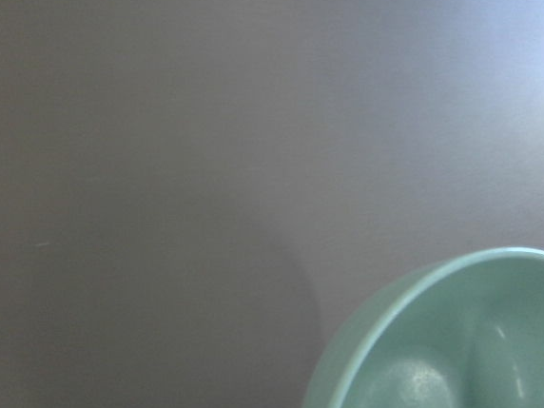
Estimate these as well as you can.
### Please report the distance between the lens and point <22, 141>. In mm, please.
It's roughly 208mm from the lens.

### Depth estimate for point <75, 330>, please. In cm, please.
It's roughly 20.6cm from the lens.

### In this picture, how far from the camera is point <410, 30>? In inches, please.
Roughly 11.8in.

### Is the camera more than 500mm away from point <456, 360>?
no

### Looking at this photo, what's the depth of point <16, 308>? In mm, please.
Its depth is about 199mm.

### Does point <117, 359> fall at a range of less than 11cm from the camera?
no

